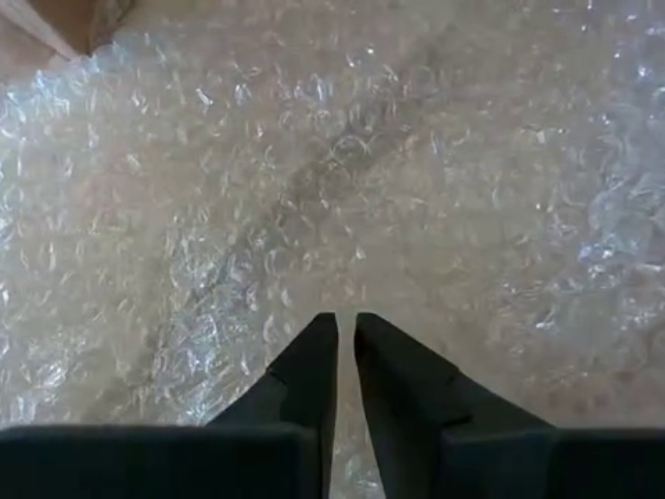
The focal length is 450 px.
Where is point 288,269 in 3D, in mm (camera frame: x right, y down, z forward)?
(-12, 6, 125)

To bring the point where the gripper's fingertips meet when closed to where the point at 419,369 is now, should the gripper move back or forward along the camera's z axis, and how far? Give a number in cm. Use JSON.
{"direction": "back", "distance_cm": 3.5}

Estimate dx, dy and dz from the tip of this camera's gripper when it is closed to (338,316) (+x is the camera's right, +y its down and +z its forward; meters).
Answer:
(-0.002, -0.002, 0.012)

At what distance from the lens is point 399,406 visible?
0.073 meters

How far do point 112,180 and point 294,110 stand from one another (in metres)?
0.060

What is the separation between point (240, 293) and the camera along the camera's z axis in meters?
0.125

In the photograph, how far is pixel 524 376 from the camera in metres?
0.116

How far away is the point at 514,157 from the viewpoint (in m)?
0.128

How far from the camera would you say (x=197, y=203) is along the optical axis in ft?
0.430

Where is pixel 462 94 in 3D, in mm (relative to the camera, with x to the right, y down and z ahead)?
(37, -45, 132)

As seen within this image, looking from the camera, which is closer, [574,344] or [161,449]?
[161,449]

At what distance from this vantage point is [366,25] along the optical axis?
13.8 centimetres

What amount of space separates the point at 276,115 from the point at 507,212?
0.072m

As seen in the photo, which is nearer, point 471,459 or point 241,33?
point 471,459

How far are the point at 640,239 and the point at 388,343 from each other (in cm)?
7.9

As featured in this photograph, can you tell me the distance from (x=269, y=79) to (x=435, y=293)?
0.264 feet

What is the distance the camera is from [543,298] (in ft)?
0.393

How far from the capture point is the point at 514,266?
0.122 metres

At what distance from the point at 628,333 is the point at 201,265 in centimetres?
11.4

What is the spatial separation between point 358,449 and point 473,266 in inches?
2.22

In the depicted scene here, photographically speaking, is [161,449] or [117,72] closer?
[161,449]

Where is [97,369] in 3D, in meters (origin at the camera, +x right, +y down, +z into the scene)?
(-0.067, 0.034, 0.123)

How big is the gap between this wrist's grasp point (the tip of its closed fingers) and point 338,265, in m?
0.021

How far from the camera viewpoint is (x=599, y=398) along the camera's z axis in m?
0.114

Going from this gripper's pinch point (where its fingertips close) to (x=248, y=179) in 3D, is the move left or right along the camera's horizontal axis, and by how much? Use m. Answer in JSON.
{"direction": "left", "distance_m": 0.028}
